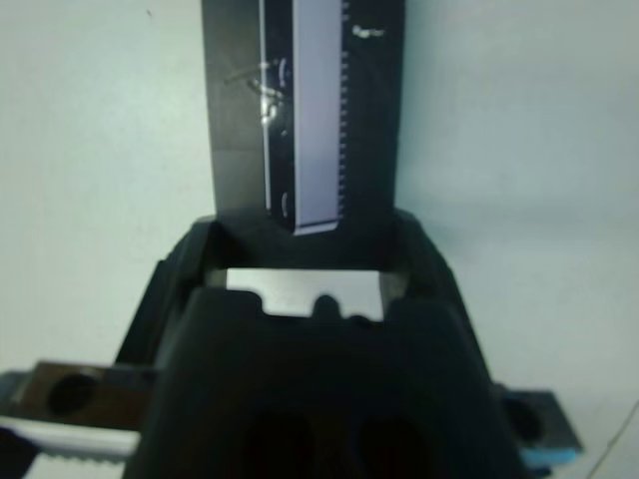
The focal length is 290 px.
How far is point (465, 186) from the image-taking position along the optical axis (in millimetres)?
124

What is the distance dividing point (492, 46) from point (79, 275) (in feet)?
0.710

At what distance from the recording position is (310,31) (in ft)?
0.283

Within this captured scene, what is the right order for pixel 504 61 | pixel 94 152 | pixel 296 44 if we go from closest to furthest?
1. pixel 296 44
2. pixel 504 61
3. pixel 94 152

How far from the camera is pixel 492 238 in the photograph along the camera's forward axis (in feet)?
0.422

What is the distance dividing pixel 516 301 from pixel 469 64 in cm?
10.4

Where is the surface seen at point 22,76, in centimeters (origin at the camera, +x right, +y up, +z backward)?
(-12.9, 7.6, -13.1)

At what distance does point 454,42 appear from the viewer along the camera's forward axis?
0.366 ft

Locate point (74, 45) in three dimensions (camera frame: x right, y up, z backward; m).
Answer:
(-0.099, 0.086, -0.126)

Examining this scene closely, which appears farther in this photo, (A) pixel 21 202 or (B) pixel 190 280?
(A) pixel 21 202

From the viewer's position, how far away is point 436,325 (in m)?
0.055

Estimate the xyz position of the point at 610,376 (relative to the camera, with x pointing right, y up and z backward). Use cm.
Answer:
(15.3, -6.8, -14.0)

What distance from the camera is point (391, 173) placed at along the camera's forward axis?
0.095 metres

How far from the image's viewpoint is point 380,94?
0.296 feet

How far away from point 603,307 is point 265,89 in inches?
6.83

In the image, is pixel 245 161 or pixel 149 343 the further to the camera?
pixel 245 161

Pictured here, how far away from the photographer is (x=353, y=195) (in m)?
0.097

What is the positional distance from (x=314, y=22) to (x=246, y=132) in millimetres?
37

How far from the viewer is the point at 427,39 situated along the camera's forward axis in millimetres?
112

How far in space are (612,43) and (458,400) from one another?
0.496 feet

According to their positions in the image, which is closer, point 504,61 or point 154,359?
point 154,359

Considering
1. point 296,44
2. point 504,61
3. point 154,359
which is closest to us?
point 154,359

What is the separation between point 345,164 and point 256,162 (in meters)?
0.029
